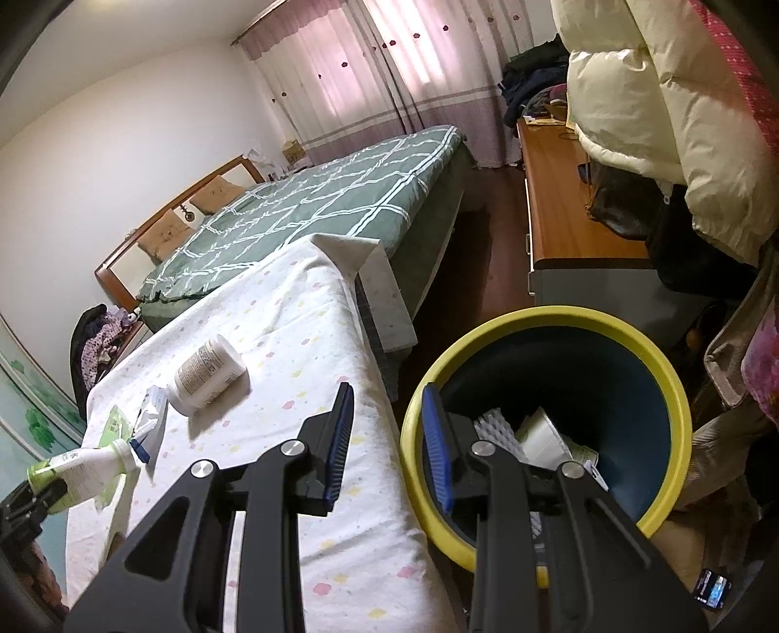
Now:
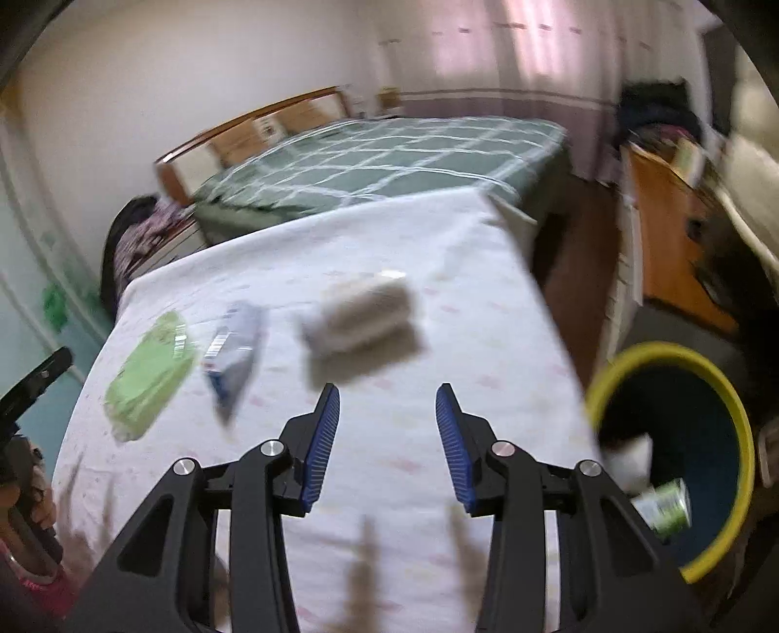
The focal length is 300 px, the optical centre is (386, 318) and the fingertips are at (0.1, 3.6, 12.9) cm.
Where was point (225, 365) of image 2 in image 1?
[141, 435]
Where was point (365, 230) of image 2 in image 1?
[226, 306]
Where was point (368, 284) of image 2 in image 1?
[196, 356]
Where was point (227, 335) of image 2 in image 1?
[142, 414]
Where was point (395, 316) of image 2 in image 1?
[224, 372]
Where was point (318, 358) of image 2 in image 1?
[192, 416]
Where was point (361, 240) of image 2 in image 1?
[224, 316]
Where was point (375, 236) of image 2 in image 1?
[232, 309]
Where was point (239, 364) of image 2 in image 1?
[151, 432]
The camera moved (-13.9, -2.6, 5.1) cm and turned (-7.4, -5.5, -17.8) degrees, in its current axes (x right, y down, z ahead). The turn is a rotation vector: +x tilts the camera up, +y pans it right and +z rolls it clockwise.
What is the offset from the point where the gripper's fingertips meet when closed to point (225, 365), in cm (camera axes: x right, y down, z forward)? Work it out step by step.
Match in image 1: (141, 435)
Lens distortion: too large to triangulate
Depth ≈ 20.9 cm
Right of the camera ≈ -12.6 cm
Down from the camera ≈ 3.7 cm
Offset = (right, down, depth) - fingertips = (-12.6, 3.7, 20.9) - (0.1, 3.6, 12.9) = (-12.7, 0.1, 8.0) cm
Between the fingers? no
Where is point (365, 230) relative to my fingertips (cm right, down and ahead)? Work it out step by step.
Match in image 1: (226, 306)
Lens distortion: too large to triangulate
Depth ≈ 33.9 cm
Right of the camera ≈ -2.4 cm
Down from the camera ≈ -10.3 cm
Offset = (right, down, depth) - fingertips = (-2.4, -10.3, 33.9) - (0.1, 3.6, 12.9) = (-2.5, -13.9, 21.0) cm
Between the fingers? no
